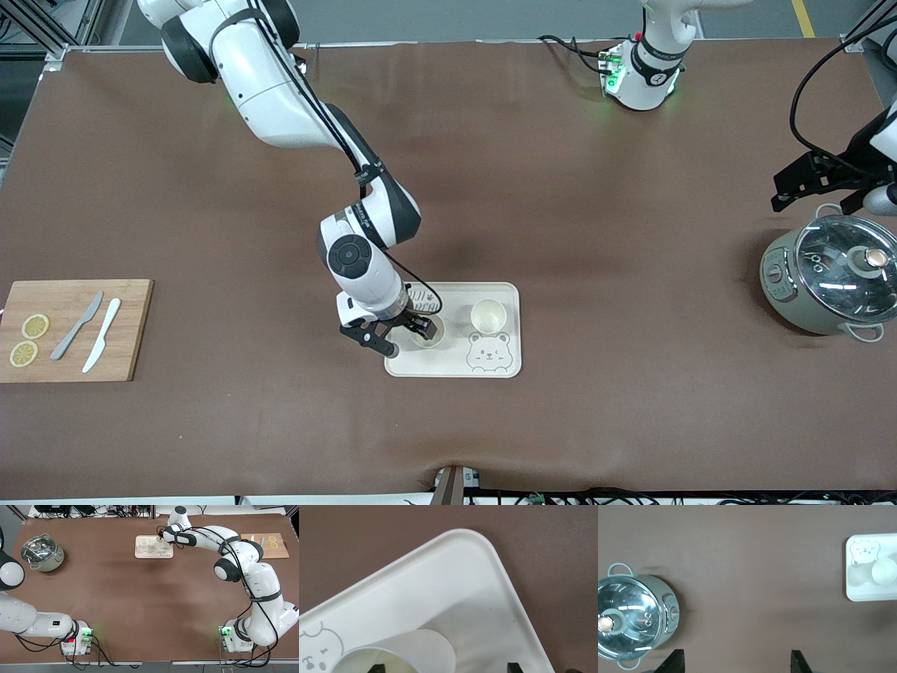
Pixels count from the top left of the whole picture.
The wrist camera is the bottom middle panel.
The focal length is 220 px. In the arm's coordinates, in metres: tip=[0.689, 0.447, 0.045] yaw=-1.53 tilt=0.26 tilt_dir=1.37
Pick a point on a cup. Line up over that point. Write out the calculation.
Cup: pixel (419, 661)
Where the gripper would land: (446, 668)
Gap right in the image ≈ -0.007 m
Gap up in the image ≈ 0.015 m
Image right, in the arm's axes = (cos(yaw), sin(yaw)) = (cos(-1.53), sin(-1.53)) = (0.041, -0.999)
Image up, in the arm's axes = (-sin(yaw), cos(yaw)) = (0.999, 0.041)
Move = gap right * image right + gap up * image up = -0.007 * (0.041, -0.999) + 0.015 * (0.999, 0.041) = (0.015, 0.008) m
Goal = tip + move = (0.689, 0.447) + (0.015, 0.008) = (0.704, 0.455) m
Distance to move = sqrt(0.015^2 + 0.008^2) = 0.017 m
Lined up before moving (within 0.02 m)? 0.017 < 0.02, so yes
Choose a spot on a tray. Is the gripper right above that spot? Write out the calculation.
Tray: pixel (465, 575)
Where the gripper would land: (446, 668)
Gap right in the image ≈ 0.007 m
Gap up in the image ≈ 0.069 m
Image right, in the arm's axes = (cos(yaw), sin(yaw)) = (cos(-1.53), sin(-1.53)) = (0.041, -0.999)
Image up, in the arm's axes = (-sin(yaw), cos(yaw)) = (0.999, 0.041)
Move = gap right * image right + gap up * image up = 0.007 * (0.041, -0.999) + 0.069 * (0.999, 0.041) = (0.069, -0.004) m
Goal = tip + move = (0.689, 0.447) + (0.069, -0.004) = (0.758, 0.443) m
Distance to move = sqrt(0.069^2 + (-0.004)^2) = 0.069 m
Lined up (within 0.02 m)? 0.069 >= 0.02, so no
